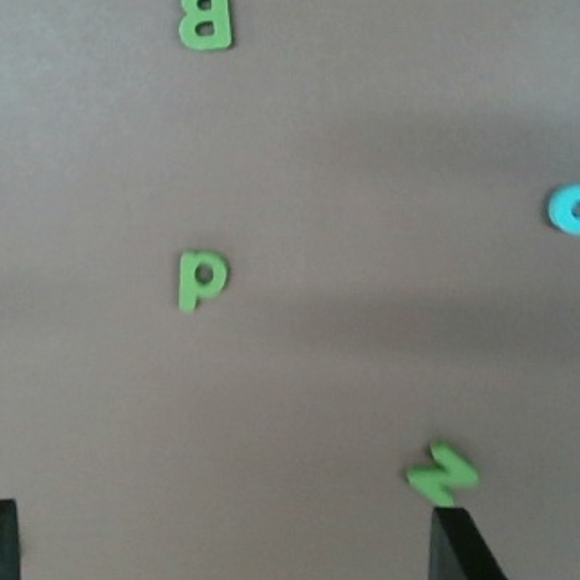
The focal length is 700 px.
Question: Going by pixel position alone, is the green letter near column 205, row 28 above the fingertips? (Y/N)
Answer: Y

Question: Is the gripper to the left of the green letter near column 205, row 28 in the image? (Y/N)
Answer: N

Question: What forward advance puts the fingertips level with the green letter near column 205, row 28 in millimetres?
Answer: 204

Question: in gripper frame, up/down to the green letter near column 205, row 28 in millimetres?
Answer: up by 170

